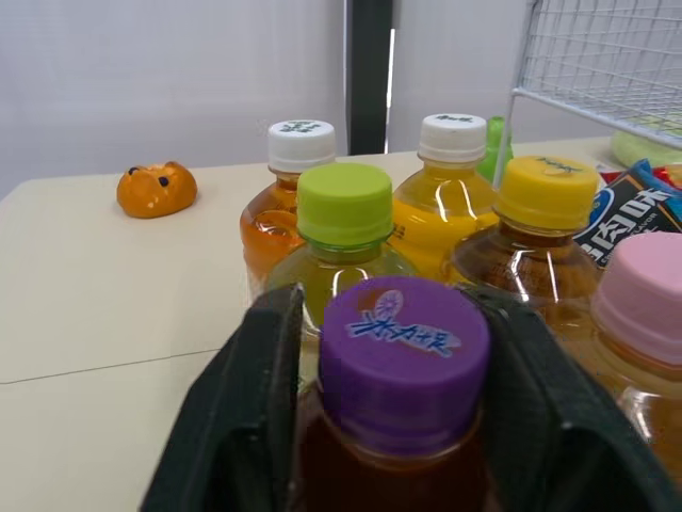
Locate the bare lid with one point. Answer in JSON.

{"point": null}

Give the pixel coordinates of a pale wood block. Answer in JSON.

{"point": null}

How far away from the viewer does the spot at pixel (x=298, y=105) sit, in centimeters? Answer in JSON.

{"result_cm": 72.2}

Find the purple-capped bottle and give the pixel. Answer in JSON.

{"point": [404, 346]}

